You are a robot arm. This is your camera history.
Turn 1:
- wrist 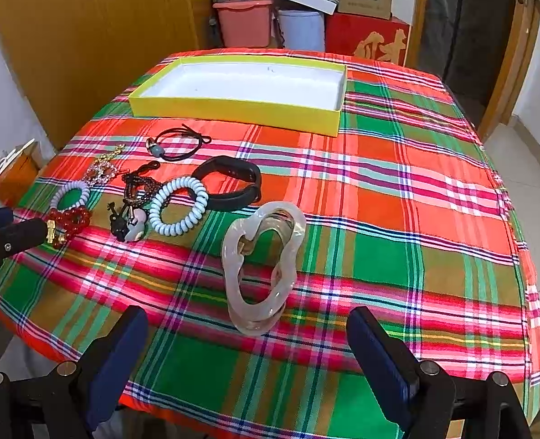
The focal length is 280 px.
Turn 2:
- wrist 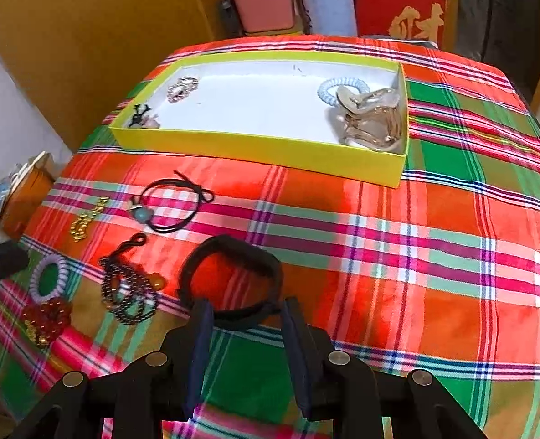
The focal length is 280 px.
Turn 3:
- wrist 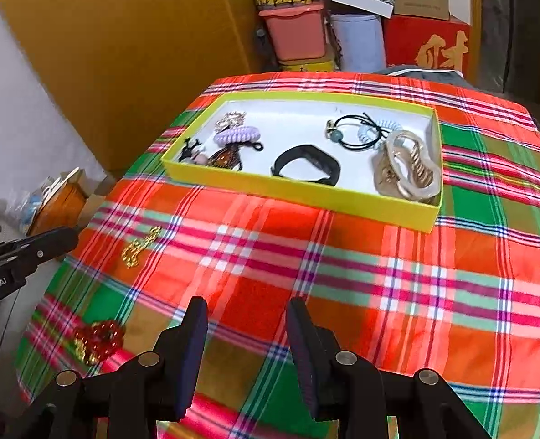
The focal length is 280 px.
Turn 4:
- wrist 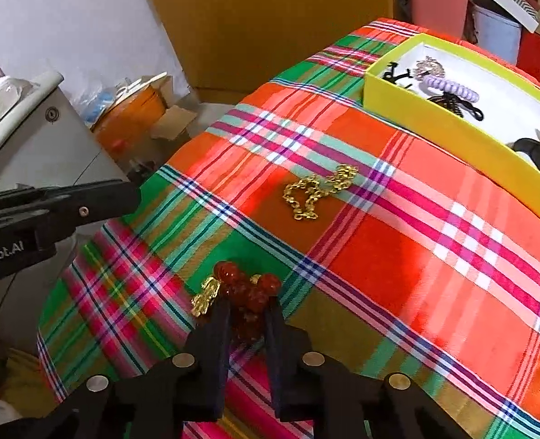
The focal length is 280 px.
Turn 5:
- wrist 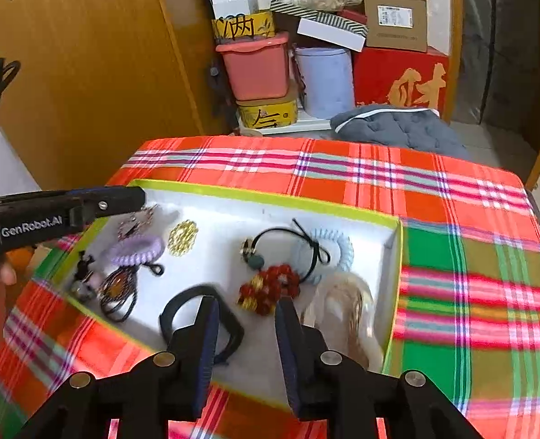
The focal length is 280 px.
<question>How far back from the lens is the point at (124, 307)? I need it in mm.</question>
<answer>Around 209 mm.</answer>
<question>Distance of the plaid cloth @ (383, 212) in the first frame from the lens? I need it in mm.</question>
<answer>Close to 229 mm.</answer>
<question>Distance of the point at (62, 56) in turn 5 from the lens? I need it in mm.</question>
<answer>Depth: 501 mm.</answer>
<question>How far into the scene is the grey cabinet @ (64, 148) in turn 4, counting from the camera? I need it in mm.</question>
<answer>It's about 322 mm away.</answer>
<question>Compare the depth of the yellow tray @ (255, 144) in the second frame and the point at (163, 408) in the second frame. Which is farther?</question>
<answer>The yellow tray @ (255, 144) in the second frame is more distant.</answer>
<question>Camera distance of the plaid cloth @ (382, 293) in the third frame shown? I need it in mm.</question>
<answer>183 mm, roughly.</answer>
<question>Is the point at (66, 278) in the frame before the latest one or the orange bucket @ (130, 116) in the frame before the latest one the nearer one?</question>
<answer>Going with the point at (66, 278) in the frame before the latest one.</answer>
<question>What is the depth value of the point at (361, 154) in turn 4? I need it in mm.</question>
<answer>Around 177 mm.</answer>
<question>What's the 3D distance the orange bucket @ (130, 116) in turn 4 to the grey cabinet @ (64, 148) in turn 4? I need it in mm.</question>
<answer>It's about 389 mm.</answer>
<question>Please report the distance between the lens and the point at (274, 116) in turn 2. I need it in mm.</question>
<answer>Approximately 255 mm.</answer>
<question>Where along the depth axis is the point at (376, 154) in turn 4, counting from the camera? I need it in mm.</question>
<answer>Around 175 mm.</answer>
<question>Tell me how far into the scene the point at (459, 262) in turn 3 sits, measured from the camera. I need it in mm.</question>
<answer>181 mm, roughly.</answer>
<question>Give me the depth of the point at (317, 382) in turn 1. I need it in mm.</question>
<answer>Close to 147 mm.</answer>
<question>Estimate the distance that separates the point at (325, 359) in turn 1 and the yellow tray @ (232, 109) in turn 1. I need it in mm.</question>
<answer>They're about 268 mm apart.</answer>
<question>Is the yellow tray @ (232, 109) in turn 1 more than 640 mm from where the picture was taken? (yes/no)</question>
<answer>no</answer>
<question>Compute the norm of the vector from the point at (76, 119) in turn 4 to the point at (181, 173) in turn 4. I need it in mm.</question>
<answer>Roughly 292 mm in a straight line.</answer>
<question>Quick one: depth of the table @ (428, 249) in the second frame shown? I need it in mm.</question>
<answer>Depth: 161 mm.</answer>
